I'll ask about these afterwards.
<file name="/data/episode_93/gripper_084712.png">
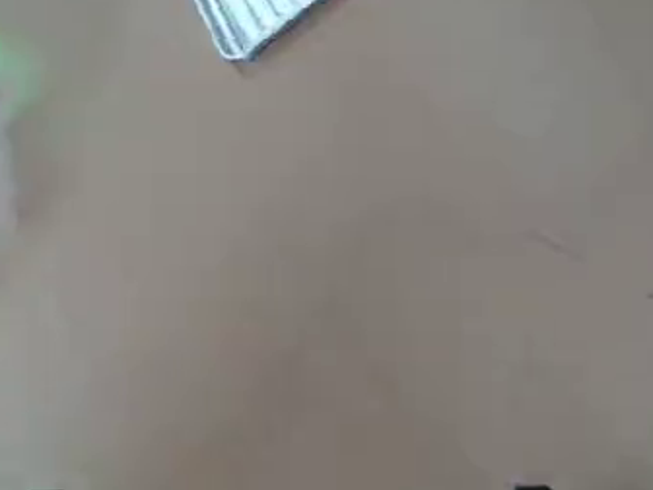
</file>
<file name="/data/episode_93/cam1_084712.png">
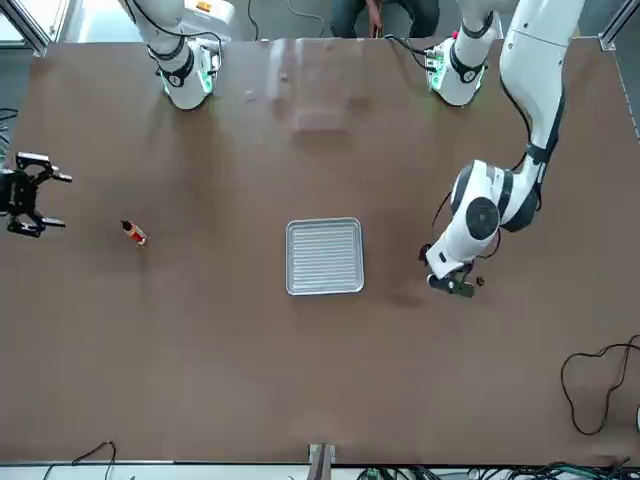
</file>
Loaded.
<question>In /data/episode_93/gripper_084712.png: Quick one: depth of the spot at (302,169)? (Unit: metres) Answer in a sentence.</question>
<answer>The spot at (302,169) sits about 0.619 m away.</answer>
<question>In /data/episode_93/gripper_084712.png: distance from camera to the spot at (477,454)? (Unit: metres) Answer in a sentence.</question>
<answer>The camera is 0.444 m from the spot at (477,454).</answer>
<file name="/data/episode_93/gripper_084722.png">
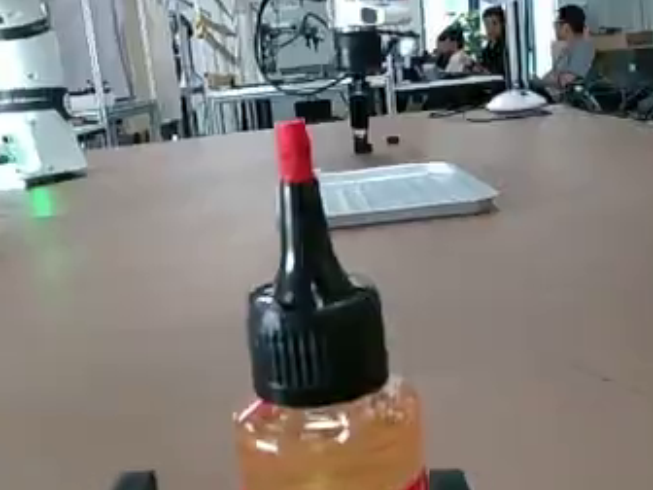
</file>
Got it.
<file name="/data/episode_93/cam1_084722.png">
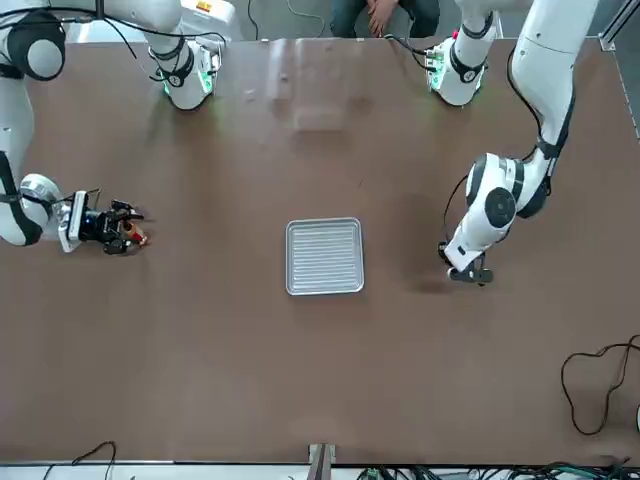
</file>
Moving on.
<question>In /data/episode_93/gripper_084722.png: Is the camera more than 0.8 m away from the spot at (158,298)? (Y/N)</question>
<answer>N.</answer>
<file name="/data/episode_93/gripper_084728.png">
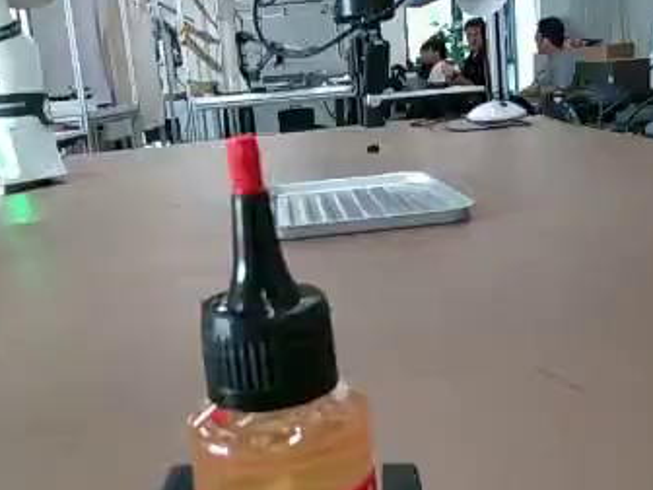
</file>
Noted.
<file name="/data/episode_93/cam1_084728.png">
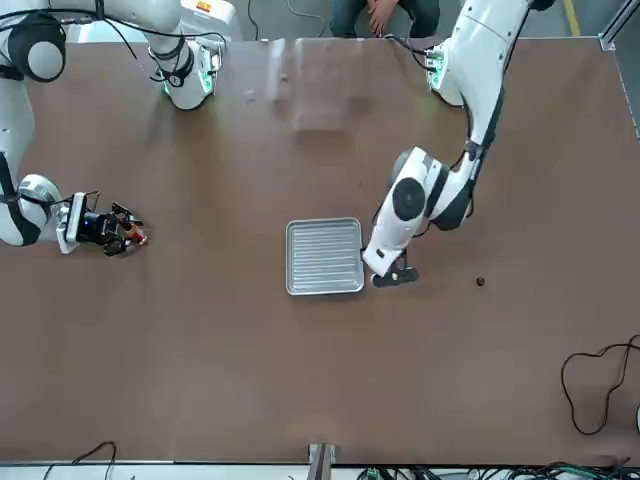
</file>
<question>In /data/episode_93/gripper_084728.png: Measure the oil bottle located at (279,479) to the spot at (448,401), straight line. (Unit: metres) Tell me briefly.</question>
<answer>approx 0.216 m</answer>
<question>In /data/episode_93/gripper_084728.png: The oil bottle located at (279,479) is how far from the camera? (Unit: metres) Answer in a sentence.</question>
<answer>It's roughly 0.115 m from the lens.</answer>
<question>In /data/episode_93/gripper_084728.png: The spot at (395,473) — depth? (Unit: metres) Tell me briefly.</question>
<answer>Somewhere near 0.142 m.</answer>
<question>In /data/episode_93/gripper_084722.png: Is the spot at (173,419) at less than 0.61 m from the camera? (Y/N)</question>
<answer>Y.</answer>
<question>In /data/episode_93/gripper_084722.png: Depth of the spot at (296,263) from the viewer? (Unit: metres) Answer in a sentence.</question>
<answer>Its depth is about 0.116 m.</answer>
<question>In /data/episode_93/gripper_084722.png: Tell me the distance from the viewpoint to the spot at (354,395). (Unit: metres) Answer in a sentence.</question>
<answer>Its depth is about 0.117 m.</answer>
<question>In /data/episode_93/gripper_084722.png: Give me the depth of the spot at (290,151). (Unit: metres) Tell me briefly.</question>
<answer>Maybe 0.116 m.</answer>
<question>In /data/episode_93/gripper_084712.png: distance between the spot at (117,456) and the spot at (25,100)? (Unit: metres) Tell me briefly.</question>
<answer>Roughly 0.506 m.</answer>
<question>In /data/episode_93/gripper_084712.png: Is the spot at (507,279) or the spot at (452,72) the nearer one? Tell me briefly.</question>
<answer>Should be the spot at (507,279).</answer>
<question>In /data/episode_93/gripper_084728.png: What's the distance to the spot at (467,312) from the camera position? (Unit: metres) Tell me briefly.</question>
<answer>0.427 m, roughly.</answer>
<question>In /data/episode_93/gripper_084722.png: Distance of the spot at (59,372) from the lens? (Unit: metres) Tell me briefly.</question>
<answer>Approximately 0.387 m.</answer>
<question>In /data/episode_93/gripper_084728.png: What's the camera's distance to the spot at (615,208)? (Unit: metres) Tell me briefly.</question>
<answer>0.657 m from the camera.</answer>
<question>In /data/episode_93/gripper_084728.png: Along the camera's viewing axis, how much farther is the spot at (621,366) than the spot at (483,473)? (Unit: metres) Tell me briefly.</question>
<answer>Looks like 0.076 m.</answer>
